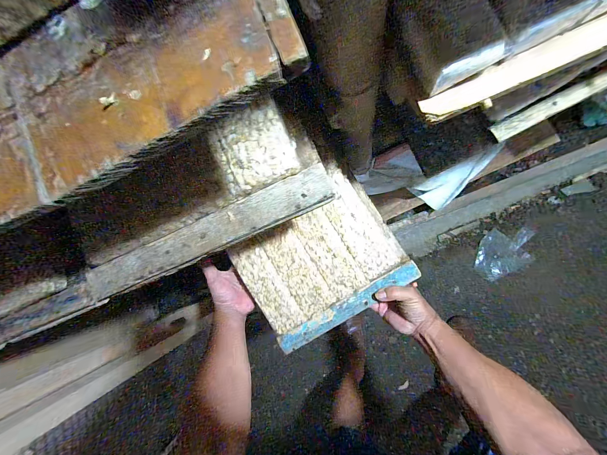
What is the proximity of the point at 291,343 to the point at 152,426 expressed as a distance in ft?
1.454

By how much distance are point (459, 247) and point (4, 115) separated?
4.024ft

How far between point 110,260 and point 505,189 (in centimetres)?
134.5

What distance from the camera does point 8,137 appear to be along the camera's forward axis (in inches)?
5.16

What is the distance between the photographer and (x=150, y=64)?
116 millimetres

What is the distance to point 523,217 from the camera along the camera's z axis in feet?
3.428

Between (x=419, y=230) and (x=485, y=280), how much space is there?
0.310m

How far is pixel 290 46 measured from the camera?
105 mm

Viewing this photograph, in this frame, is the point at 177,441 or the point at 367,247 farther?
the point at 177,441

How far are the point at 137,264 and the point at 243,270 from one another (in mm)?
196

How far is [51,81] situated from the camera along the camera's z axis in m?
0.128

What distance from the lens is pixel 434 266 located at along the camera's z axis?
42.26 inches

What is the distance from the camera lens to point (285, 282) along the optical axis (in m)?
0.454

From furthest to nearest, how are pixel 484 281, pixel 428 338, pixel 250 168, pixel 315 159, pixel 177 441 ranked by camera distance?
pixel 484 281 → pixel 177 441 → pixel 428 338 → pixel 315 159 → pixel 250 168

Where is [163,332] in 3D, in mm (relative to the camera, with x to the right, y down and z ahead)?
(-400, 300, 727)

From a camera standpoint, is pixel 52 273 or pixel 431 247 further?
pixel 431 247

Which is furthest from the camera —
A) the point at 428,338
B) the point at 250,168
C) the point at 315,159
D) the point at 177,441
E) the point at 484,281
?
the point at 484,281

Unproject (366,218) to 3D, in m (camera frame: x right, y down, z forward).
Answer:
(0.108, -0.015, 0.438)

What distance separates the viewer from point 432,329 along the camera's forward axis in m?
0.426

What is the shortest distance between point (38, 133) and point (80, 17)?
0.060 meters

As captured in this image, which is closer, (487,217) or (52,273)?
(52,273)

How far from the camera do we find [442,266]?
1060mm

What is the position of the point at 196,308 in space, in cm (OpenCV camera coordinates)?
(-35.1, 26.6, 84.0)
